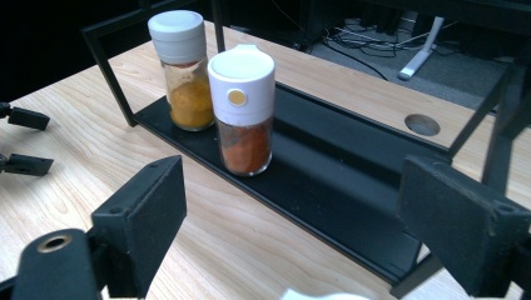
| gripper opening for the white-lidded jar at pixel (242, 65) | 2.2 inches |
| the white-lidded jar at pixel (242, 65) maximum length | 5.3 inches |
